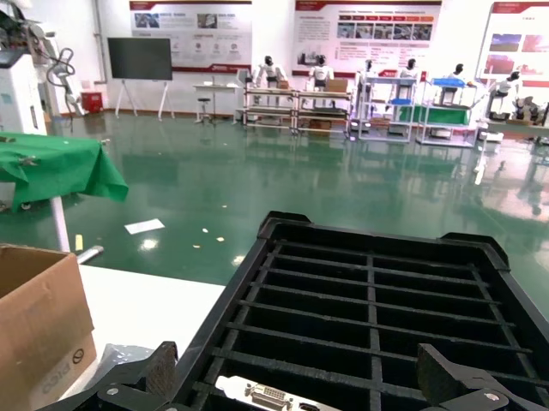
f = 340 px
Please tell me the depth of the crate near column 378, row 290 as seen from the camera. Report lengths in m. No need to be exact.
Depth: 0.4 m.
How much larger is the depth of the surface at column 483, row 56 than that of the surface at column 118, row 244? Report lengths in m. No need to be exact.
Roughly 3.6 m.
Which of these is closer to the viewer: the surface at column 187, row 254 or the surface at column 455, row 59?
Looks like the surface at column 187, row 254.
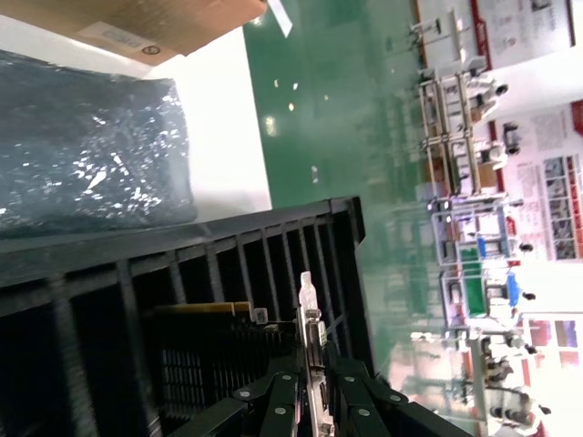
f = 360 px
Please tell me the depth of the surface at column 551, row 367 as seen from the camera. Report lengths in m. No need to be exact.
Depth: 5.9 m.
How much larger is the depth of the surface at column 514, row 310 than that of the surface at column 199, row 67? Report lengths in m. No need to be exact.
Roughly 5.5 m.
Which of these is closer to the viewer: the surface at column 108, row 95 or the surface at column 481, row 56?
Looks like the surface at column 108, row 95.
